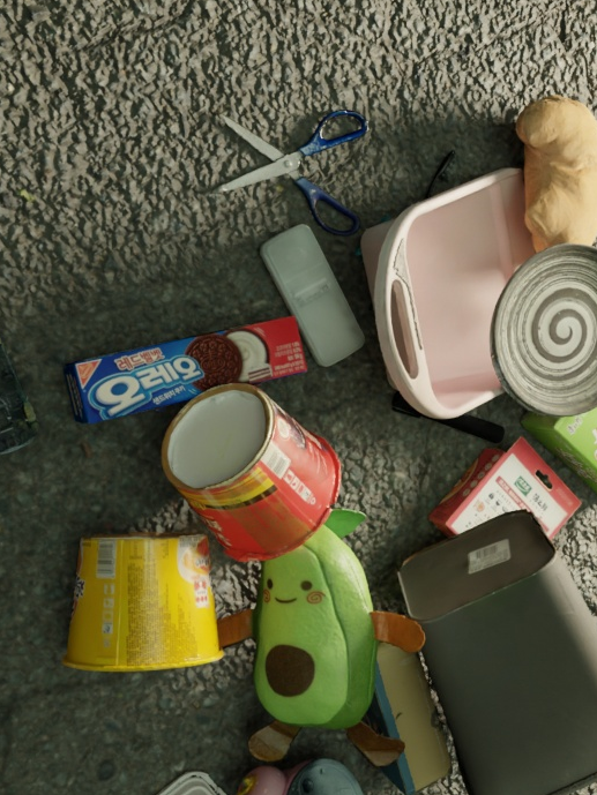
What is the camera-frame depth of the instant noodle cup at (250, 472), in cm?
93.5
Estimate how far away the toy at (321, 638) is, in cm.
98.2
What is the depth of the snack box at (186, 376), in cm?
96.1
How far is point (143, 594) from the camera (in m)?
0.875
